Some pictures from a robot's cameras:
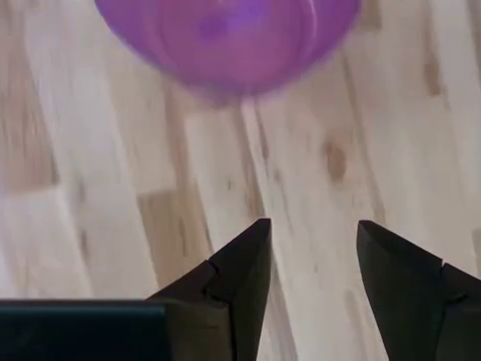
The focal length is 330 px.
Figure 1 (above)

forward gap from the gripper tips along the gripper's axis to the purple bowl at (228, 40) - 17.4 centimeters
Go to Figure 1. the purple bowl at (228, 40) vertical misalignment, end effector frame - Up by 7.4 centimeters
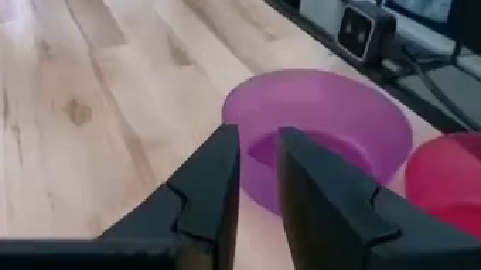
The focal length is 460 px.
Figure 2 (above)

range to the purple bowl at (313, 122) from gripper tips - 24.9 centimeters
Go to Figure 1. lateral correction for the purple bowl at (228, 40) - Left by 5.7 centimeters
